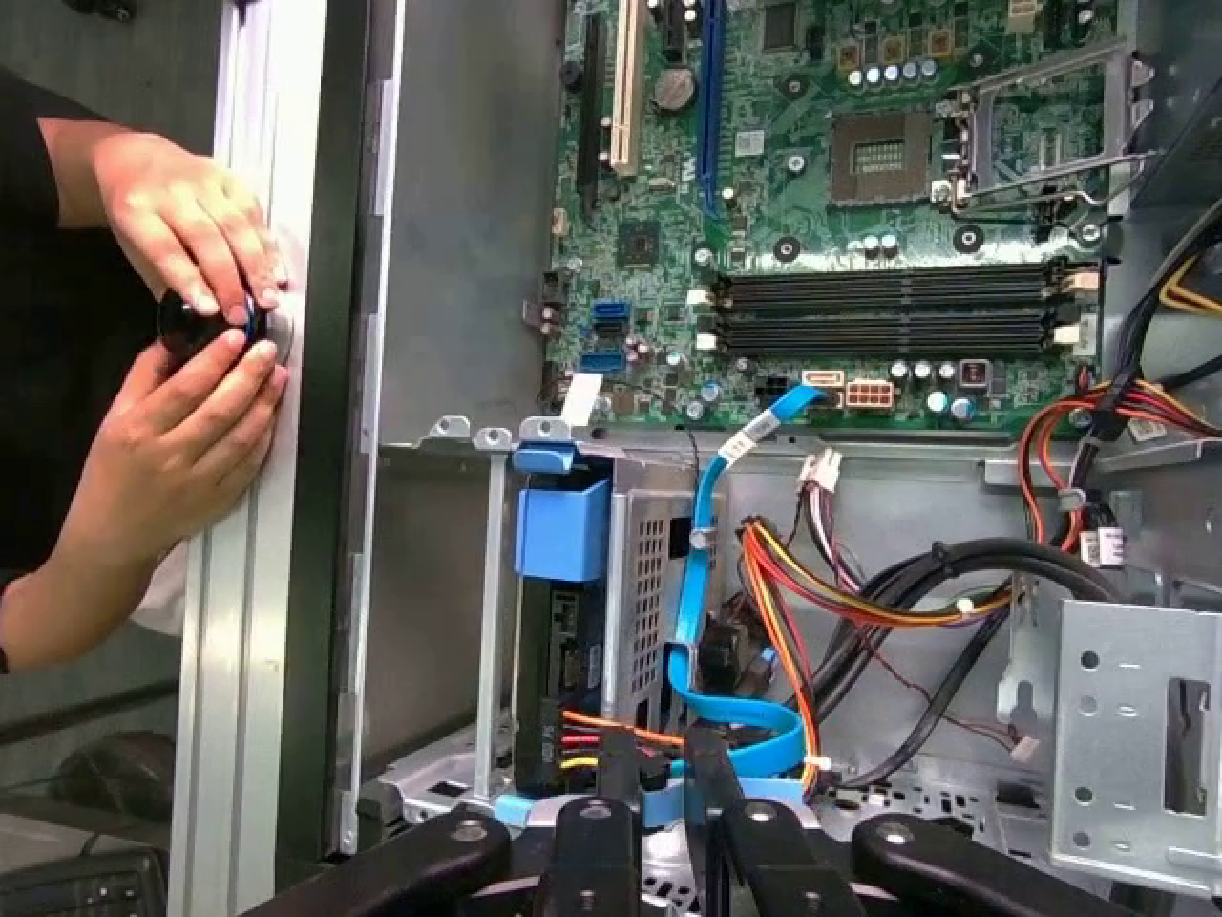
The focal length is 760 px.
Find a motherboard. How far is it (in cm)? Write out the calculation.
Pixel: (837, 195)
Edge pixels: (554, 209), (1104, 218)
Size in pixels = √((1104 - 554)² + (218 - 209)²) = 550 px
Actual size ≈ 24.1 cm
Distance from the camera = focal length × actual size / size in pixels = 760 × 24.1 / 550 = 33.3 cm
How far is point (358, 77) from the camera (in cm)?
23.8
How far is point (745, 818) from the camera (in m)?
0.109
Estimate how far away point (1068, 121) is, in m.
0.299
